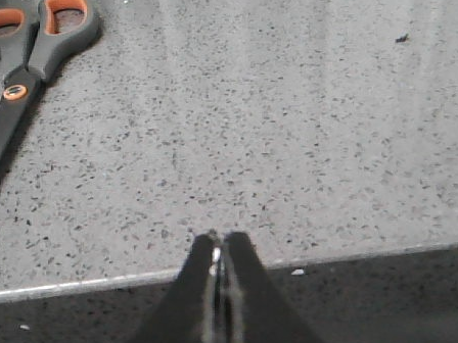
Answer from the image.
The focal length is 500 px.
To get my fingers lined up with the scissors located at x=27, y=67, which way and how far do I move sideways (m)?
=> 0.10 meters left to line up with the scissors located at x=27, y=67.
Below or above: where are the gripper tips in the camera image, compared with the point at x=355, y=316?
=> The gripper tips appear above the point at x=355, y=316 in the camera image.
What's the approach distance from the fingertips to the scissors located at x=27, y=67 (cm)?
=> 16 centimeters forward.
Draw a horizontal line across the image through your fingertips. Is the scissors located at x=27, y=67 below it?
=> No.
